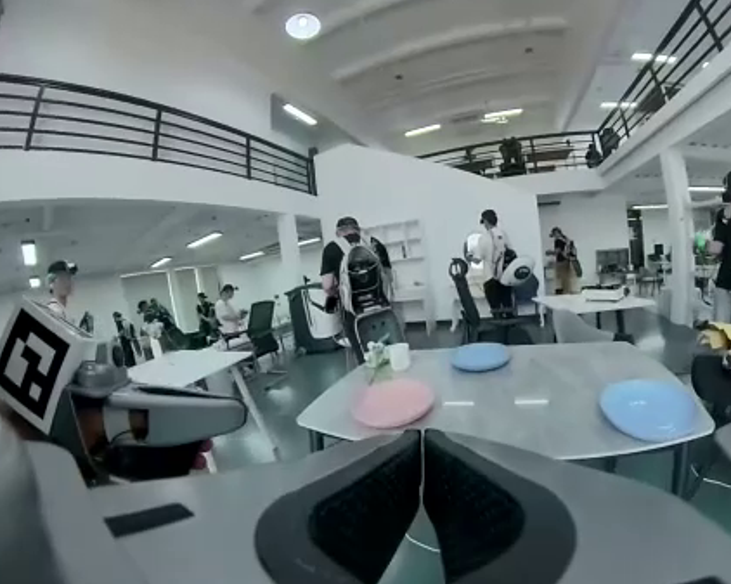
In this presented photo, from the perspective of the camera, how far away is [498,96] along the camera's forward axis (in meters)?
5.90

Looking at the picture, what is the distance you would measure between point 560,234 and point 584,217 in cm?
101.1

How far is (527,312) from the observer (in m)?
3.49

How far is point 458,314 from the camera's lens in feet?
13.19

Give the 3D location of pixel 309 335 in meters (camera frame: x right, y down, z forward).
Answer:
(-0.924, 0.695, 4.264)

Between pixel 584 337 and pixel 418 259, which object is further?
pixel 418 259

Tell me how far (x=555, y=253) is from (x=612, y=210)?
2066 mm

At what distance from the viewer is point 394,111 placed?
698.1cm

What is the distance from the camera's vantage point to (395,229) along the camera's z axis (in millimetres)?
4399

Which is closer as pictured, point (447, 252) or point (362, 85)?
point (447, 252)

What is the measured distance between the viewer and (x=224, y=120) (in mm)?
3670

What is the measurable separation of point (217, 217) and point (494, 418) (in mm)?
5056

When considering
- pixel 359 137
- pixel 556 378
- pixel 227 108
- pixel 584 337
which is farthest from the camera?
pixel 359 137

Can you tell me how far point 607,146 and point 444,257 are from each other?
14.642 feet

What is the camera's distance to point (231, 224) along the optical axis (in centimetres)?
498.4

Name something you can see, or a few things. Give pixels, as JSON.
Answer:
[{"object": "walls", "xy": [123, 47]}]

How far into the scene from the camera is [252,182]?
3.94m

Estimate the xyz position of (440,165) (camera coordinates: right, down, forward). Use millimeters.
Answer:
(1195, -2154, 4042)
